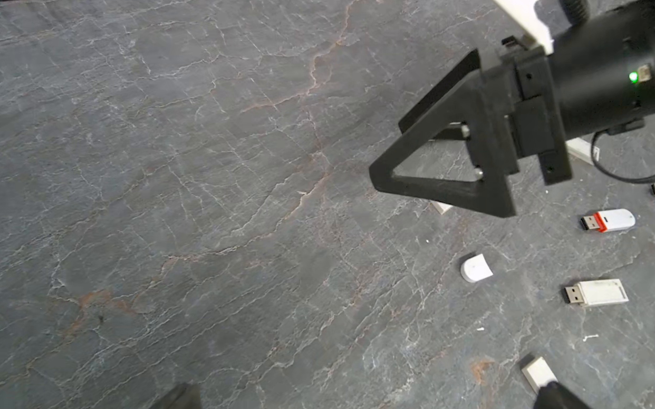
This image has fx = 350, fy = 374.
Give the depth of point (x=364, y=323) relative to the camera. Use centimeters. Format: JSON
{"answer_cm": 24.7}

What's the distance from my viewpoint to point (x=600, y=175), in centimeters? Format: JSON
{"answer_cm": 33.3}

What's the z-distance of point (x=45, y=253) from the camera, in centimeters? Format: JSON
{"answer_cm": 25.0}

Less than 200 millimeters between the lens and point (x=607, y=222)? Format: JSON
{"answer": false}

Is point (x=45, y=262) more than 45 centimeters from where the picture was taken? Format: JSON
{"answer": false}

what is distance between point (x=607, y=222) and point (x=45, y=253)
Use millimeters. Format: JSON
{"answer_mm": 438}

